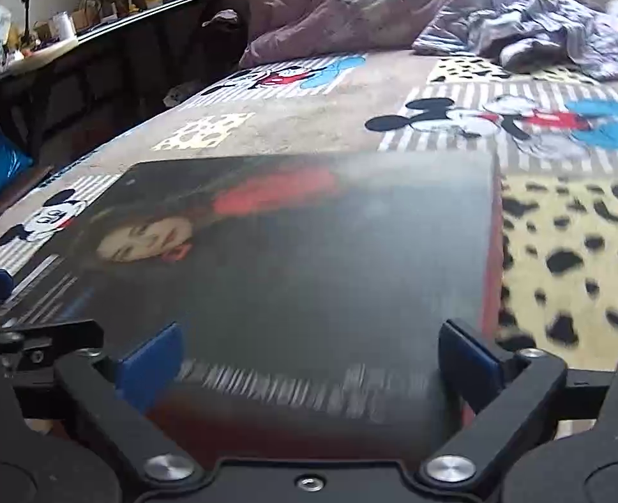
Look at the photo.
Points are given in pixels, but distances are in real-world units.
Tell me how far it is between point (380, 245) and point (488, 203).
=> 5.9cm or so.
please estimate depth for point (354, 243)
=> Close to 20.5cm.
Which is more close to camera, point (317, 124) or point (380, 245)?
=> Point (380, 245) is closest.
